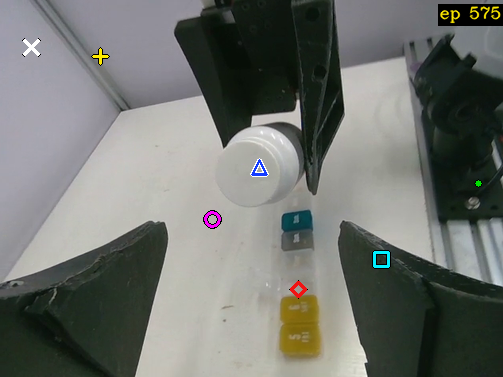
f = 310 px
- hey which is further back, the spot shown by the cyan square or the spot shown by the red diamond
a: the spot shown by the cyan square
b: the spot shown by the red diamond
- b
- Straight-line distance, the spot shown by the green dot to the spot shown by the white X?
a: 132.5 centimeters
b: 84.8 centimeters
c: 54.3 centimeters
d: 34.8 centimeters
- b
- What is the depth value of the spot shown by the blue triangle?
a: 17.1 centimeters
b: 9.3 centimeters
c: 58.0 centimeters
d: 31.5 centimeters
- a
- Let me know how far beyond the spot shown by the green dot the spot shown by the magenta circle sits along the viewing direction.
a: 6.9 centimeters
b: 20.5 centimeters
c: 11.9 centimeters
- c
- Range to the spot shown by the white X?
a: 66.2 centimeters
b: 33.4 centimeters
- a
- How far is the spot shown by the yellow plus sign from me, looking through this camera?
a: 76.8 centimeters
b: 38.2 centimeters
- a
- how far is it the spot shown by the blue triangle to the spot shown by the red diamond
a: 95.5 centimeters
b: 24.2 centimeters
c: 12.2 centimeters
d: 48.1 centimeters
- b
